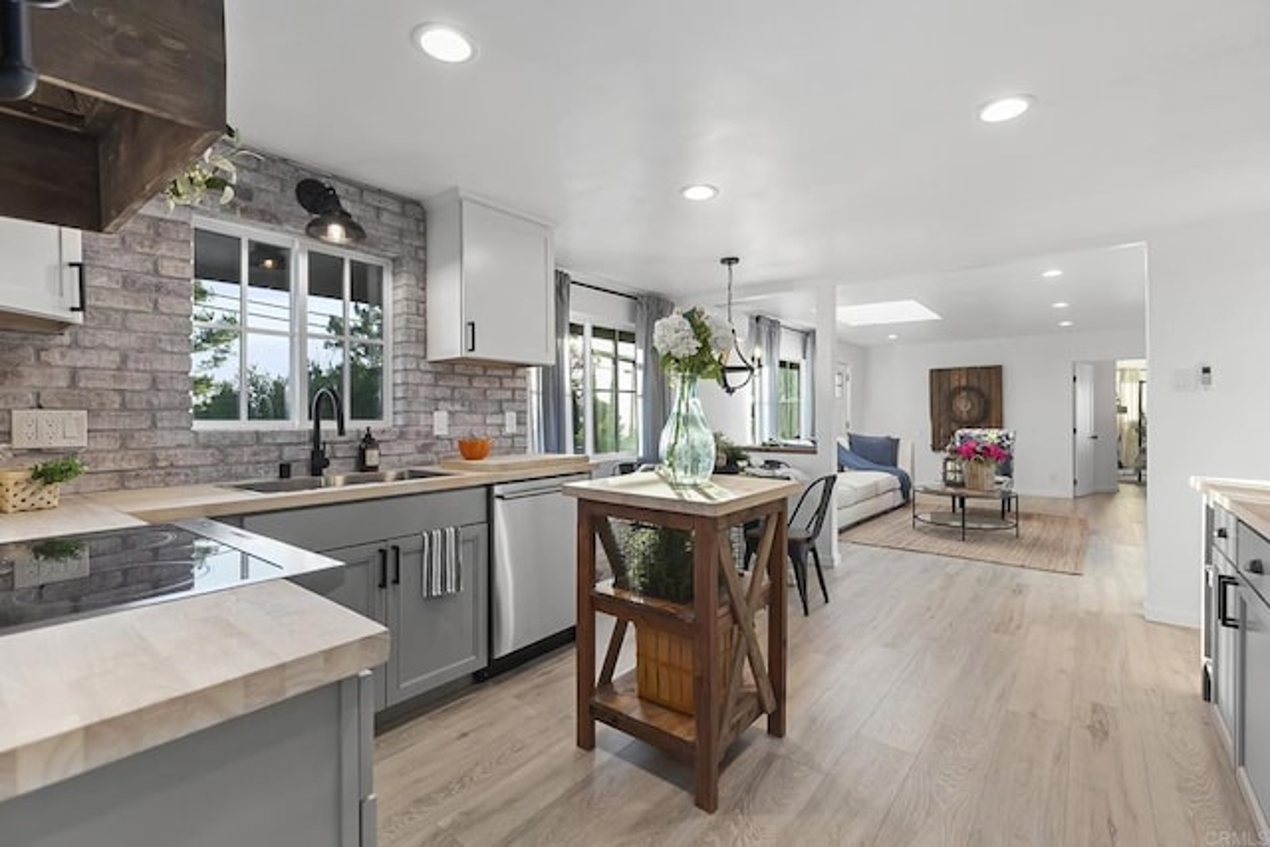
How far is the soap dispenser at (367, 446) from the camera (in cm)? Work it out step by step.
Edge pixels: (369, 427), (369, 471)
Physical size: about 20.6 cm
Size in pixels = 471 - 427 = 44 px
Focal length: about 600 px
Depth = focal length * physical size / size in pixels = 600 * 20.6 / 44 = 280.9 cm
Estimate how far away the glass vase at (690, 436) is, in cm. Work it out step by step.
Edge pixels: (694, 377), (683, 485)
Physical size: about 38.6 cm
Size in pixels = sqrt((694 - 683)^2 + (485 - 377)^2) = 109 px
Depth = focal length * physical size / size in pixels = 600 * 38.6 / 109 = 212.5 cm
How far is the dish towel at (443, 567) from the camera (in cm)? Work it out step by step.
Edge pixels: (441, 528), (442, 597)
Physical size: about 28.2 cm
Size in pixels = sqrt((442 - 441)^2 + (597 - 528)^2) = 69 px
Depth = focal length * physical size / size in pixels = 600 * 28.2 / 69 = 245.2 cm
